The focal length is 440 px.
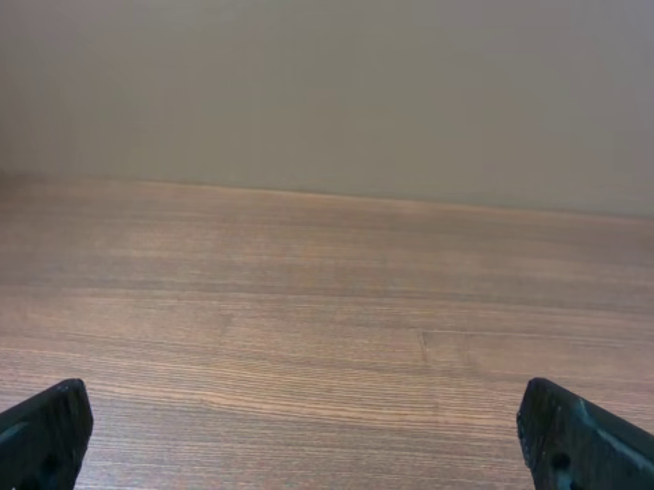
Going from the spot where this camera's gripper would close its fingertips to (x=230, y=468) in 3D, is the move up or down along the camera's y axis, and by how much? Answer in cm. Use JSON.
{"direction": "down", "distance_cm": 10.1}

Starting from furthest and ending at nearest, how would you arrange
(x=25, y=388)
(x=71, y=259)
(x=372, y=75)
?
(x=372, y=75), (x=71, y=259), (x=25, y=388)

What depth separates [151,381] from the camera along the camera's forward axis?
0.315 meters

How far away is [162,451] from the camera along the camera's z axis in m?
0.269

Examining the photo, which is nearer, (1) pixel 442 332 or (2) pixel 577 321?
(1) pixel 442 332

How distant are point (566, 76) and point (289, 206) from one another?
37.8 cm

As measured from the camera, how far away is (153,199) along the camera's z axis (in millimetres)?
579

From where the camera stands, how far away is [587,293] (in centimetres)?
45.8

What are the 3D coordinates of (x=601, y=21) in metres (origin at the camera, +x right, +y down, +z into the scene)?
(0.316, -0.258, 0.518)

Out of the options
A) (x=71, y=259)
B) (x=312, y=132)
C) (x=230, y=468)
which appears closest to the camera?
(x=230, y=468)

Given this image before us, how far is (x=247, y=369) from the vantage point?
13.12 inches

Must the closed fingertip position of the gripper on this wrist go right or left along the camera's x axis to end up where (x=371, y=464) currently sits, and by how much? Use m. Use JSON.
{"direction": "right", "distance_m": 0.032}

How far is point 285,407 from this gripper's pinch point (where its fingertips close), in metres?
0.227

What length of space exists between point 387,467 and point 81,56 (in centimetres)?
59.1

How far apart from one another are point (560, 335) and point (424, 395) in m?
0.155

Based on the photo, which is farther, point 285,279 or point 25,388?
point 285,279

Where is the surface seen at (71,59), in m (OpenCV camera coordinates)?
(-0.331, -0.241, 0.555)

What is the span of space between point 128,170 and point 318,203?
0.922ft

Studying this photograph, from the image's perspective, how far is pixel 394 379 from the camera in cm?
33.7

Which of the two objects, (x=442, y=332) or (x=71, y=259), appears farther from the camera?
(x=71, y=259)

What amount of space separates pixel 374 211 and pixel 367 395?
313 millimetres

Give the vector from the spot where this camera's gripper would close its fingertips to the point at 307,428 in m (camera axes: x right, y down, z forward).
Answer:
(-0.008, 0.088, 0.198)

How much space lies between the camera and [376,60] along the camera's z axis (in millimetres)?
546

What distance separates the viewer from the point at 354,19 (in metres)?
0.525

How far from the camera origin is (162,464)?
0.261 metres

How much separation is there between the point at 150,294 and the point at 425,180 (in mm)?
397

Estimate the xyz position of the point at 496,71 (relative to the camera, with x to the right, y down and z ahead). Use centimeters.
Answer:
(20.8, -21.3, 54.9)
